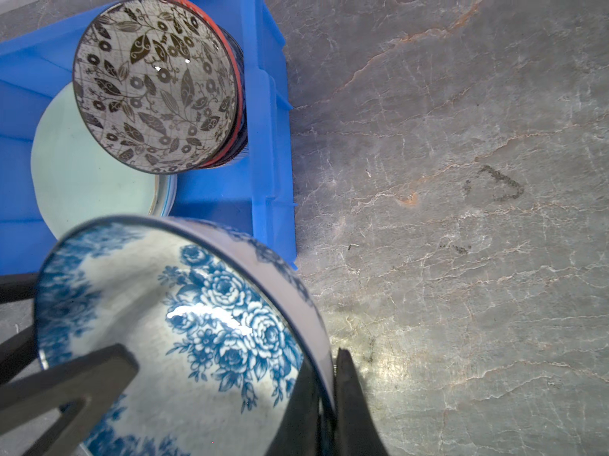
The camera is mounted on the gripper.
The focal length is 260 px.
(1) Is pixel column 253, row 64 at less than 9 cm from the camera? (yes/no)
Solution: no
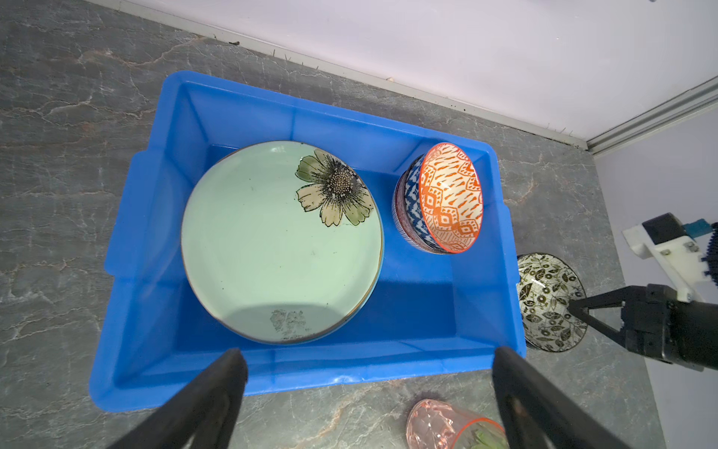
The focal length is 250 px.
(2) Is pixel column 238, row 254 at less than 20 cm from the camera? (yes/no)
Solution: no
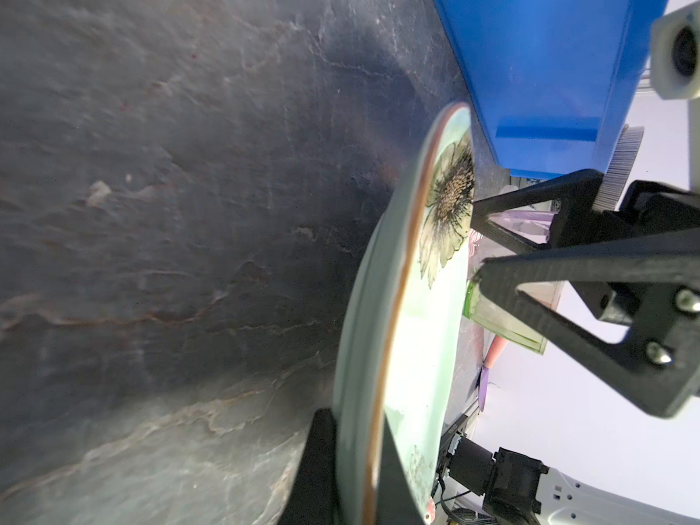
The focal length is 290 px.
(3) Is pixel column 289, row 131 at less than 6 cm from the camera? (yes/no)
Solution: no
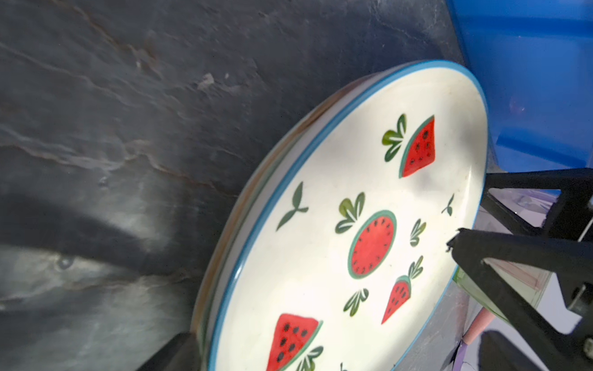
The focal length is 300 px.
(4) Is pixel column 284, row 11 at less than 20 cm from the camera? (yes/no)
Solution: yes
